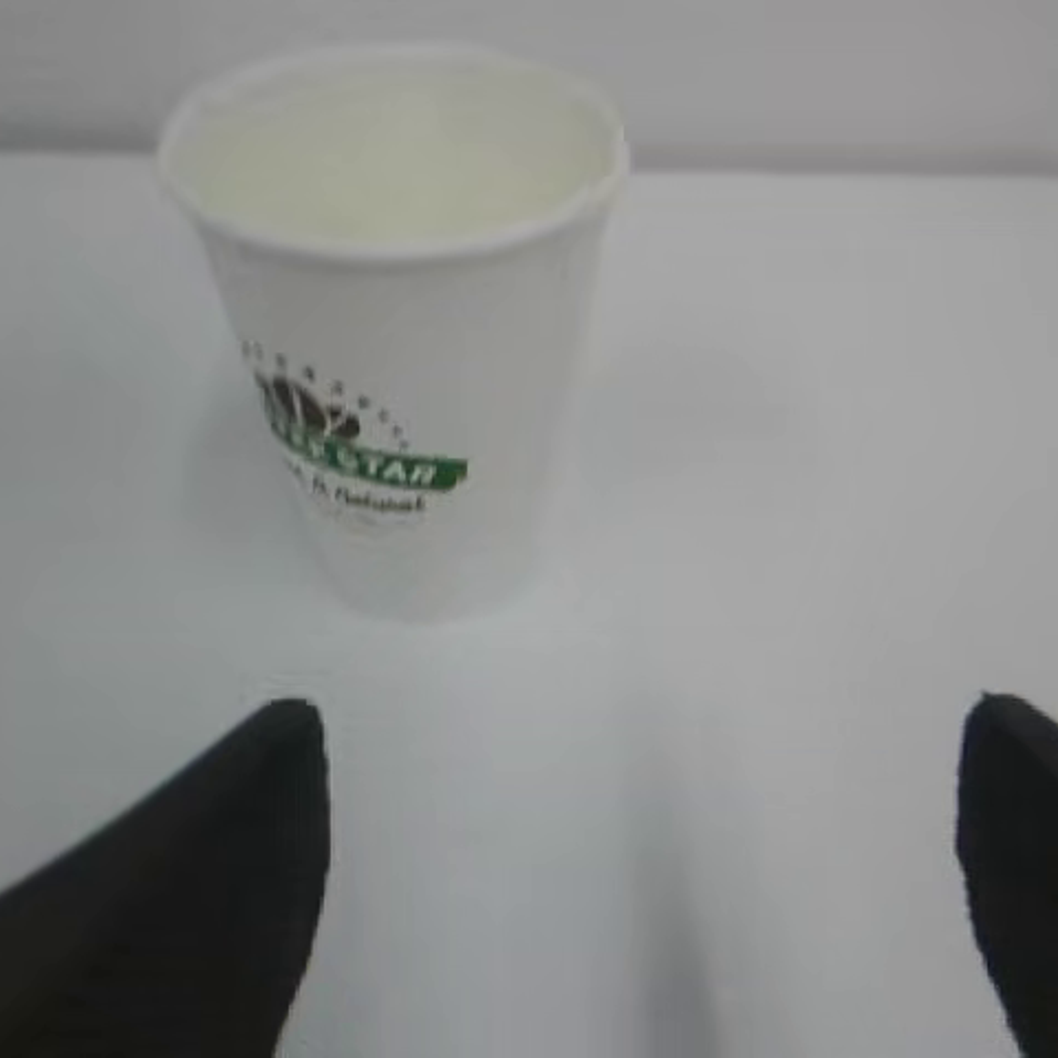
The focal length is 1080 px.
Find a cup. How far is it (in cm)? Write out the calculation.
Location: (395, 208)
Endpoints: (349, 49), (541, 516)
Size in pixels = √((541 − 349)² + (516 − 49)²) = 505 px
Actual size ≈ 11.1 cm
Depth = focal length × actual size ÷ size in pixels = 1080 × 11.1 ÷ 505 = 23.7 cm
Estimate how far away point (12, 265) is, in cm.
36.4
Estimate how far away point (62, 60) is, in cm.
42.1
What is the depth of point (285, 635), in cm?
25.4
